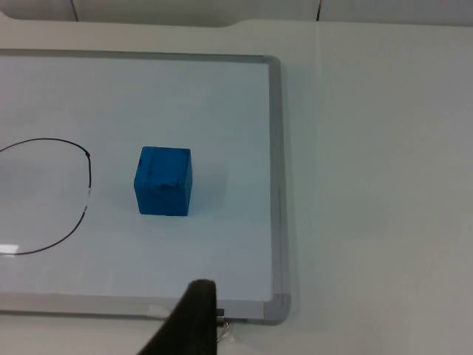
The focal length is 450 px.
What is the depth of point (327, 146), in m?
0.54
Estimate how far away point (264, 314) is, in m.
0.40
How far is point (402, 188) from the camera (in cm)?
49.5
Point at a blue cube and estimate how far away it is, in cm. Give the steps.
Position in the image: (164, 180)
Edges: (161, 214), (165, 147)
Size in the image = √((165 − 161)² + (214 − 147)²) = 67 px
Real size ≈ 6.9 cm
Distance from the camera = focal length × real size ÷ size in the image = 450 × 6.9 ÷ 67 = 46.3 cm
